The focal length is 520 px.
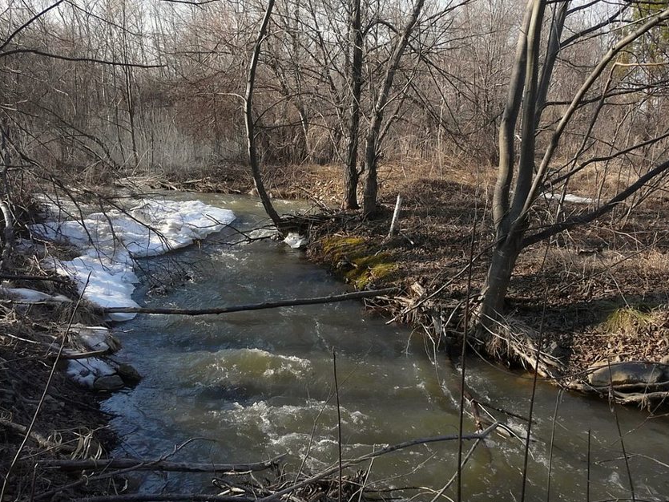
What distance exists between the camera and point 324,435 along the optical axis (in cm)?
524

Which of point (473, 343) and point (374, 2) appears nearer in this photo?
point (473, 343)

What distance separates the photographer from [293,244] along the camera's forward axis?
37.0ft

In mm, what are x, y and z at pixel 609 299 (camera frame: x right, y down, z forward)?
(3705, 653, 6956)

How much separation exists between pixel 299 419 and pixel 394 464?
114 centimetres

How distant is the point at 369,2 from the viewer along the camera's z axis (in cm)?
994

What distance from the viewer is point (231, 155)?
19517 mm

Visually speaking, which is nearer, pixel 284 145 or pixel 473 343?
pixel 473 343

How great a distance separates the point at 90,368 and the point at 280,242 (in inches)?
239

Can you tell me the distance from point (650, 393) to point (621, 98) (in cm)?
851

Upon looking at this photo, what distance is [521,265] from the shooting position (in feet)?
27.2

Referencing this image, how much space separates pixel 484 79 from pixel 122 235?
1106 cm

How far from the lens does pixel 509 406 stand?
227 inches

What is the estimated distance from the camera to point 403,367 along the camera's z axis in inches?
261

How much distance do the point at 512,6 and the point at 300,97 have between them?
12493 mm

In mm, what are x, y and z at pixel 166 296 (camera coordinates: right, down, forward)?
(-2751, 739, 8651)

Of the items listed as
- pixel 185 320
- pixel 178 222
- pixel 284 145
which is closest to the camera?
pixel 185 320

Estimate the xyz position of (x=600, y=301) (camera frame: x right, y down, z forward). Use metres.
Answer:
(3.59, 0.68, 6.97)

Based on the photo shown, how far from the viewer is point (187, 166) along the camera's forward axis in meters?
19.1

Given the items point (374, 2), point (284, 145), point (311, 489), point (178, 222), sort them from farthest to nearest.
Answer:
point (284, 145) → point (178, 222) → point (374, 2) → point (311, 489)

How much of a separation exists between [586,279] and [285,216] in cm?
648

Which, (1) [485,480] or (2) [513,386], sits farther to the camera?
(2) [513,386]

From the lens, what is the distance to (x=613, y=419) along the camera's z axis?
5584mm
